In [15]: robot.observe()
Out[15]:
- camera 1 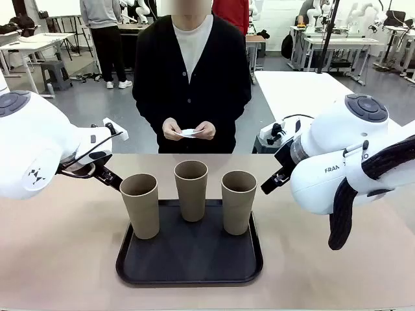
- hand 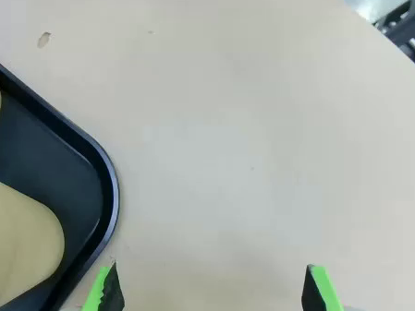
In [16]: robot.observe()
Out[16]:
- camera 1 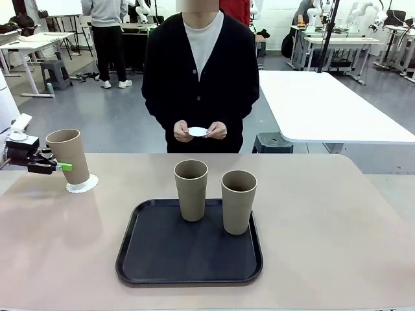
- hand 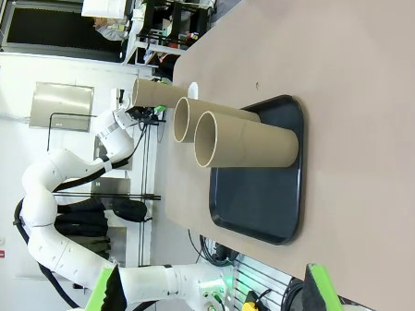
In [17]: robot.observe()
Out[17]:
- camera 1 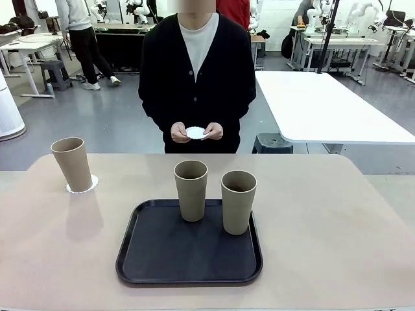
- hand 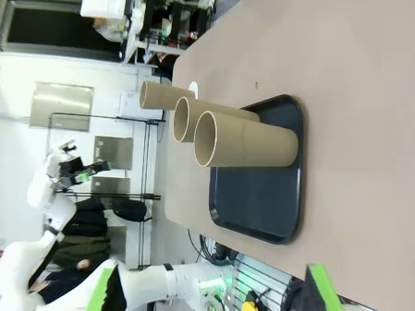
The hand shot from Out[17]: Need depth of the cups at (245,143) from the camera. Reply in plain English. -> The camera's distance to the cups at (245,143) comes out to 49.5 centimeters.
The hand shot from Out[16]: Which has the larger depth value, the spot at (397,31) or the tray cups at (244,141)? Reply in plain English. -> Of the spot at (397,31) and the tray cups at (244,141), the camera is farther from the tray cups at (244,141).
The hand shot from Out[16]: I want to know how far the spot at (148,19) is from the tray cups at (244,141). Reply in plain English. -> The real-world distance between the spot at (148,19) and the tray cups at (244,141) is approximately 291.7 centimeters.
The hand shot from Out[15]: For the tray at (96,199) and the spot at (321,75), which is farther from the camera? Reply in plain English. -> Of the tray at (96,199) and the spot at (321,75), the more distant from the viewpoint is the spot at (321,75).
